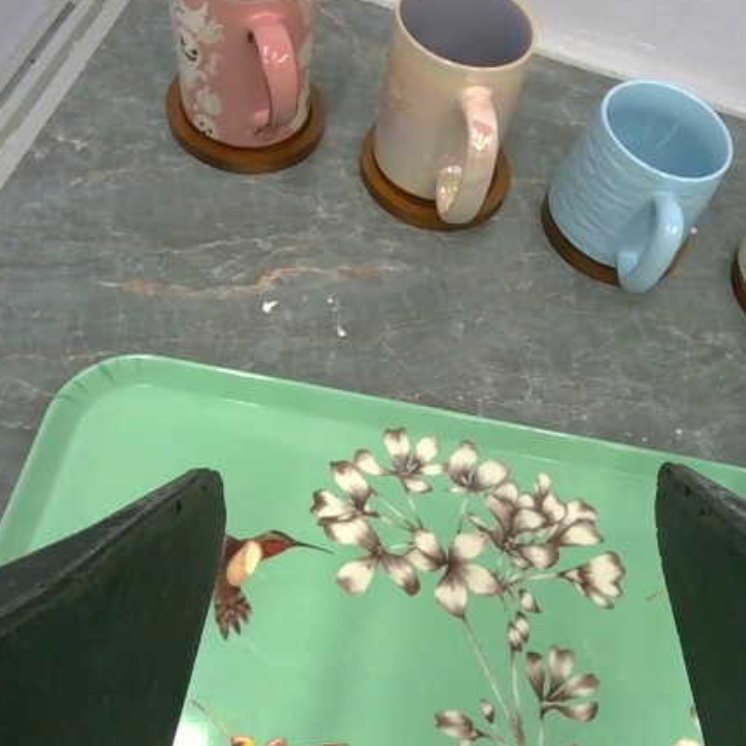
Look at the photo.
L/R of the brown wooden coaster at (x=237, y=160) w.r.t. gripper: left
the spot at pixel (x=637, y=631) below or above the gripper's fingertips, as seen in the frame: below
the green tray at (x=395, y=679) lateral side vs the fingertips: left
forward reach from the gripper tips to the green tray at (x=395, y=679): 46 mm
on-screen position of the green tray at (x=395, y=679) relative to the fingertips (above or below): below
